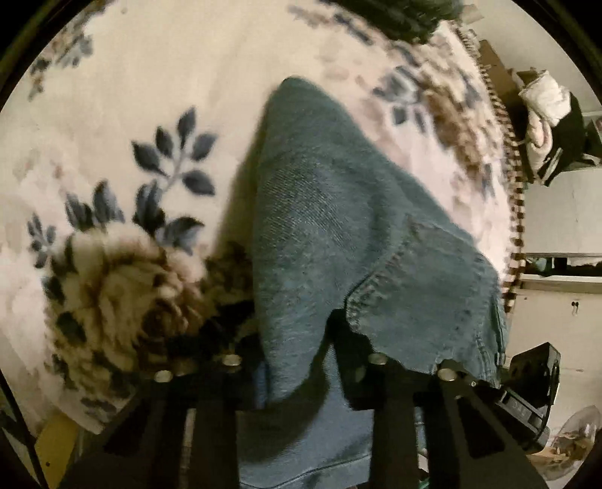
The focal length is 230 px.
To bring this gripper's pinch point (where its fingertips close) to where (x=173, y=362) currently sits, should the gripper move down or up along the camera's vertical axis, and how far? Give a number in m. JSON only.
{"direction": "down", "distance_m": 0.028}

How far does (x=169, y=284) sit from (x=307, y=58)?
188 millimetres

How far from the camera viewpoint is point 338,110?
129 mm

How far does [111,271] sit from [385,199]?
0.564 feet

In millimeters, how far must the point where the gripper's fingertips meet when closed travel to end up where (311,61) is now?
186

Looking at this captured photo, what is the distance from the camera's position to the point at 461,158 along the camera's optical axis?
20.5 cm

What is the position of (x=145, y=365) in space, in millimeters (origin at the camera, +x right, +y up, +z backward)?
(-91, -64, -99)

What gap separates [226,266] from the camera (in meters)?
0.121

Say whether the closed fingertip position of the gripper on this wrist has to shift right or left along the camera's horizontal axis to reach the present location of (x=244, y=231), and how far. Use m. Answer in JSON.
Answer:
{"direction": "left", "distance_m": 0.031}

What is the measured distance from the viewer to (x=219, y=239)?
0.119 metres

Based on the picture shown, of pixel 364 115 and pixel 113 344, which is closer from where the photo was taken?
pixel 113 344

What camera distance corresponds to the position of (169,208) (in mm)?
107

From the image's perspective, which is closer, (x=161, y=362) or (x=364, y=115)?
(x=161, y=362)

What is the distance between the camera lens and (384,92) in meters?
0.157

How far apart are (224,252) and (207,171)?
0.154 feet

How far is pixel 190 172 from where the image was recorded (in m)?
0.110

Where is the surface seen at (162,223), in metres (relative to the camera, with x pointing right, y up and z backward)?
(-0.074, 0.016, -0.105)

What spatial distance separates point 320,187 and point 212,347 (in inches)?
4.19

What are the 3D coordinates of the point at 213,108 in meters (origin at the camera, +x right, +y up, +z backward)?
(-0.054, 0.088, -0.112)

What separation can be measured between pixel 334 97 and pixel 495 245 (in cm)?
32.7

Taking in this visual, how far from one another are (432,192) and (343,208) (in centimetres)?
12.7

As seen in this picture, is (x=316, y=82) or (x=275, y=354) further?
(x=316, y=82)

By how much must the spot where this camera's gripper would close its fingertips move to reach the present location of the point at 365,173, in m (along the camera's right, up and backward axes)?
(0.039, 0.084, -0.002)

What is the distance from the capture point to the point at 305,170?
0.110m

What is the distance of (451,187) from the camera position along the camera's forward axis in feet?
0.658
